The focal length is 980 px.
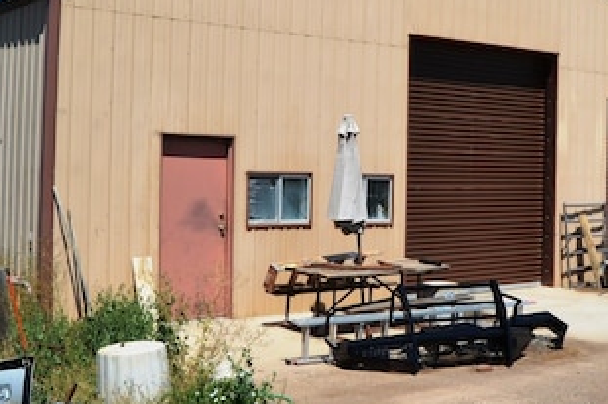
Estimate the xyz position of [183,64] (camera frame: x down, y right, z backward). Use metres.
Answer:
(-1.67, -1.44, -12.08)

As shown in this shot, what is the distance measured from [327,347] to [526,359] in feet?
6.93

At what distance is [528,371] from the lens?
30.8ft

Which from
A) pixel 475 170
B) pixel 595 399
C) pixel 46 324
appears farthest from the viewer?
pixel 475 170

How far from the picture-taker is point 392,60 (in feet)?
46.0

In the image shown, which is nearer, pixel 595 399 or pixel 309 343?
pixel 595 399

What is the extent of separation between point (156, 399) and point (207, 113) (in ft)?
17.9

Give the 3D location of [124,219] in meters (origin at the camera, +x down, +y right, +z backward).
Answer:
(0.20, -2.06, -11.76)

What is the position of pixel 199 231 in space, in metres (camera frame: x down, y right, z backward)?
(0.36, -1.27, -12.38)

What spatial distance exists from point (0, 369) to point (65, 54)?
19.0 ft

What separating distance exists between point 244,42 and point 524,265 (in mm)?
6521

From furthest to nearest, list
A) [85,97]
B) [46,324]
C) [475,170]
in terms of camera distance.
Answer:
[475,170] → [85,97] → [46,324]

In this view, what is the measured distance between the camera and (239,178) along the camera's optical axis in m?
12.5

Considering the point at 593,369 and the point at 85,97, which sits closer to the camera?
the point at 593,369

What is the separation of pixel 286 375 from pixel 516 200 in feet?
25.5

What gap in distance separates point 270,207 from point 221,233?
0.77 m

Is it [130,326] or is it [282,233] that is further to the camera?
[282,233]

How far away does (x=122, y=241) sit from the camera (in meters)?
11.8

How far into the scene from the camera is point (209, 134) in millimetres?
12314

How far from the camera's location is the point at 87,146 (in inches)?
452

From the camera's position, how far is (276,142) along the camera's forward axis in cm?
1291

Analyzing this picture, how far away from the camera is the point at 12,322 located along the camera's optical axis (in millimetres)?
9136

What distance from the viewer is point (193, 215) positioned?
485 inches
